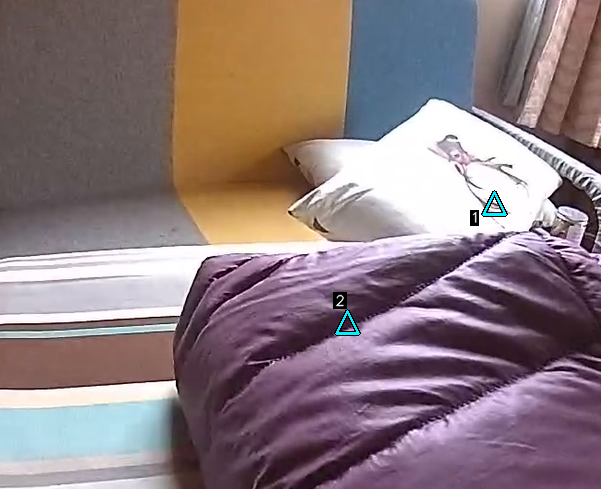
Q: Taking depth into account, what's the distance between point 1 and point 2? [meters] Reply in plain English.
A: Somewhere around 0.727 m.
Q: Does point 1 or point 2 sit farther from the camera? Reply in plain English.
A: My answer is point 1.
